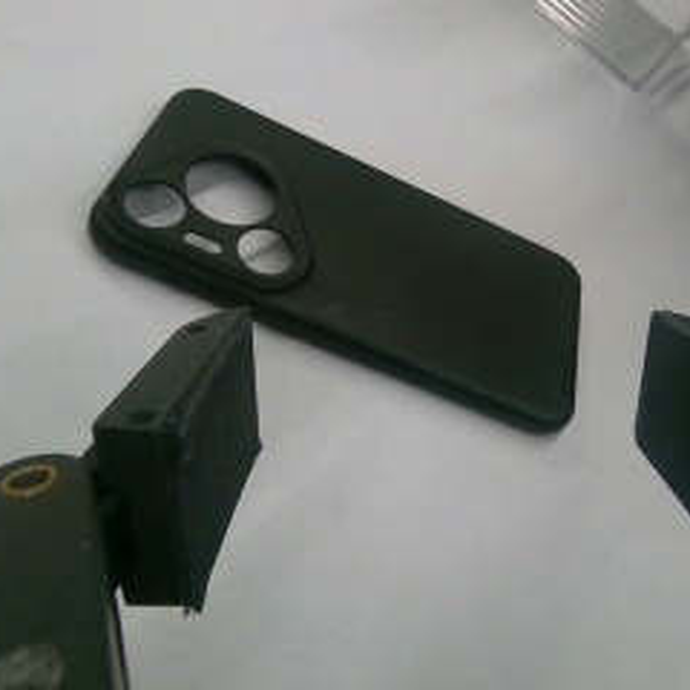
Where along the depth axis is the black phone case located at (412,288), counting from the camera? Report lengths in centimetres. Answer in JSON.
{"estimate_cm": 21}
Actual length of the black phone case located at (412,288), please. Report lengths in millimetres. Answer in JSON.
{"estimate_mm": 162}
